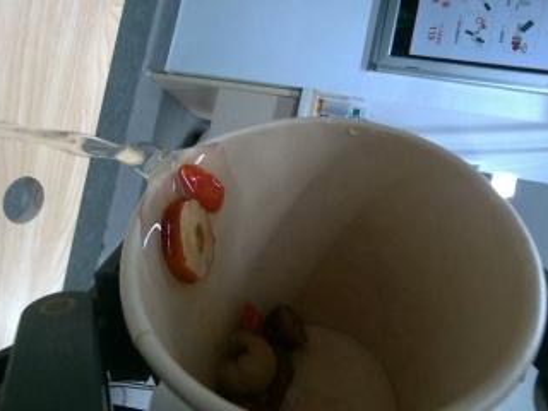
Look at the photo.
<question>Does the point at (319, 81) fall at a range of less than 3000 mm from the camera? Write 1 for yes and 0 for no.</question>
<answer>1</answer>
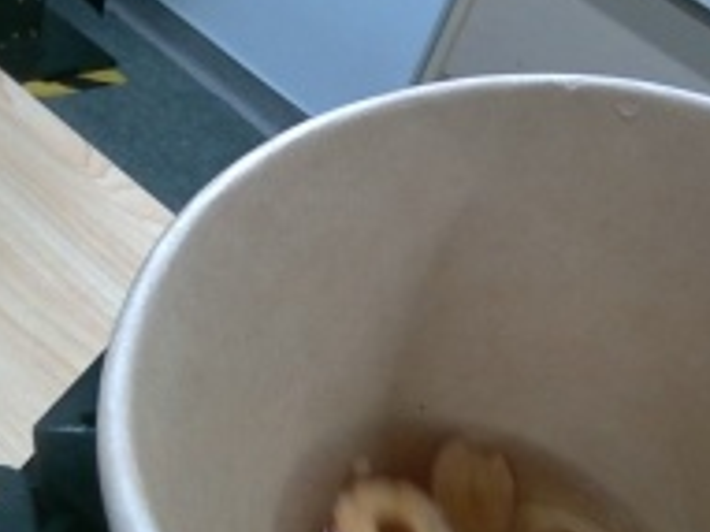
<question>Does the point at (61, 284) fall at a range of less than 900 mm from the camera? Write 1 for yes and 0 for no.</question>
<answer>1</answer>
